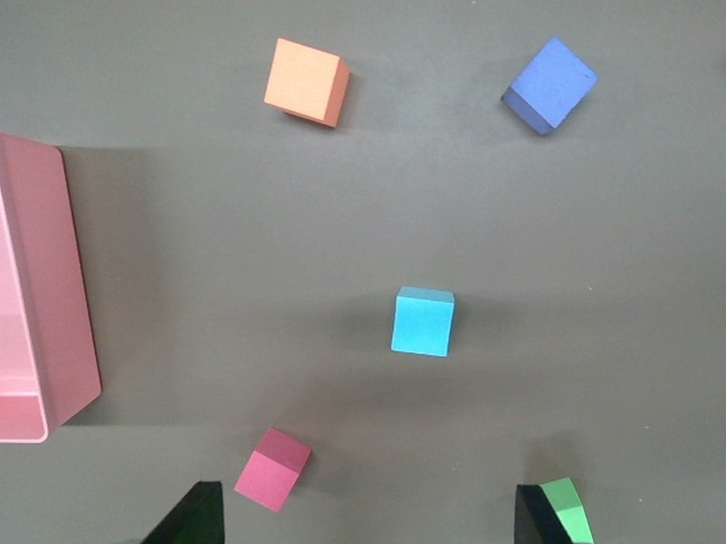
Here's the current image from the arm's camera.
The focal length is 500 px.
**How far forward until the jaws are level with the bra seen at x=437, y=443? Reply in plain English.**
I can't spot any bra.

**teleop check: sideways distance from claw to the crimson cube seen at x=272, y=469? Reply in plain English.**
Measured sideways from the fingers, the position of the crimson cube seen at x=272, y=469 is 13.7 cm to the left.

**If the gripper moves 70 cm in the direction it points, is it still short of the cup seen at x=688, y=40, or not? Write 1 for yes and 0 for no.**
I don't see any cup in this image.

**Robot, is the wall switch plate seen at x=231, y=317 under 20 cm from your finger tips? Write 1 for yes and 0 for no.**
I can't spot any wall switch plate.

